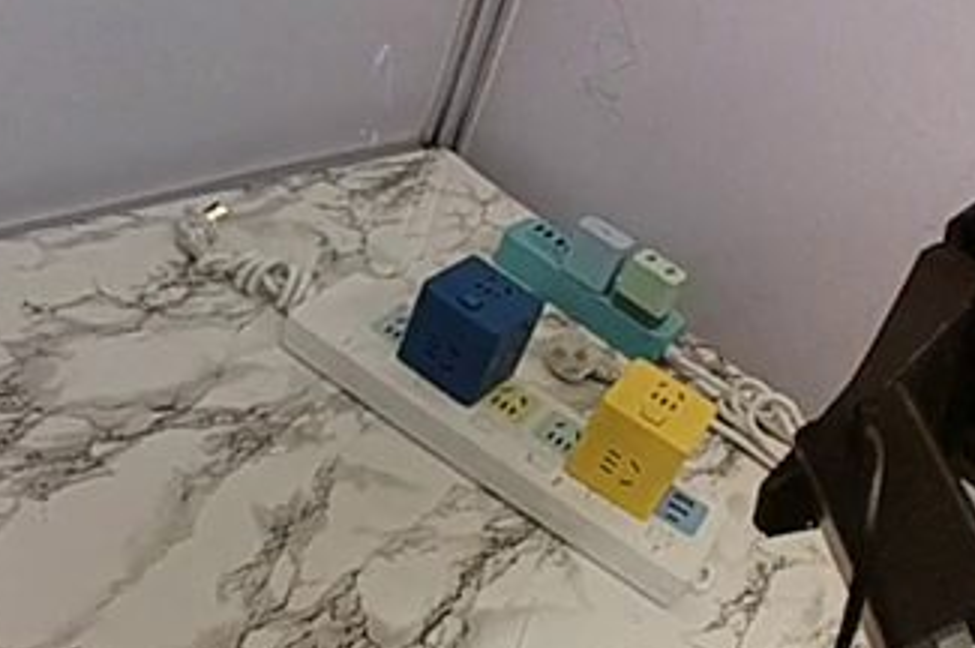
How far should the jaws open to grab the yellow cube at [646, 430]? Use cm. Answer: 5.6
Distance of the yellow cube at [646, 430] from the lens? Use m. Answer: 0.547
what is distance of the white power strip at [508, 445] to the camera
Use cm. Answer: 59.5
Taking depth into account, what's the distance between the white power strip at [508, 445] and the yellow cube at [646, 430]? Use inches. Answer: 3.5
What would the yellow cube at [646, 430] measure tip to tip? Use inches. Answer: 3.1
